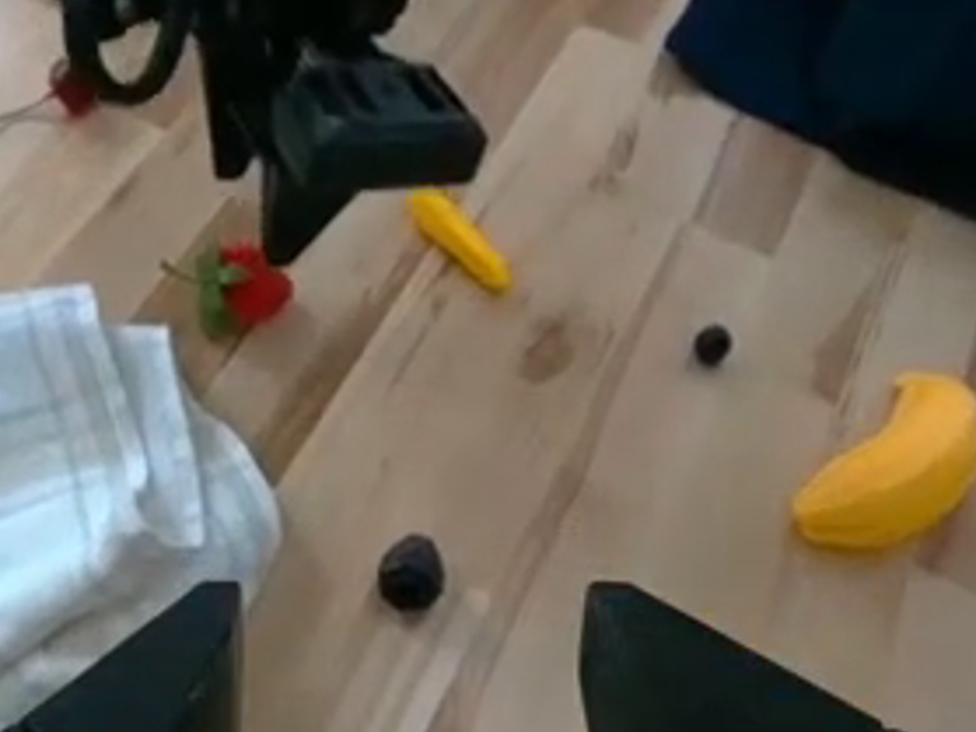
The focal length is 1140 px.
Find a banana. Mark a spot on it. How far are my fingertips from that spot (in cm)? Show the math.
Where the fingertips would meet: at (433, 642), depth ≈ 11.0 cm
Banana: at (893, 485), depth ≈ 40.0 cm
Ahead = object depth - fingertip depth = 40.0 - 11.0 = 29.0 cm
Right of the fingertips ≈ 19.0 cm
Down from the fingertips ≈ -0.5 cm
Distance = sqrt(ahead^2 + right^2 + down^2) = sqrt(29.0^2 + 19.0^2 + (-0.5)^2) = 34.7 cm
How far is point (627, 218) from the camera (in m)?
0.50
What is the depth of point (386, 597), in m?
0.39
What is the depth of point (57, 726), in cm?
7.4
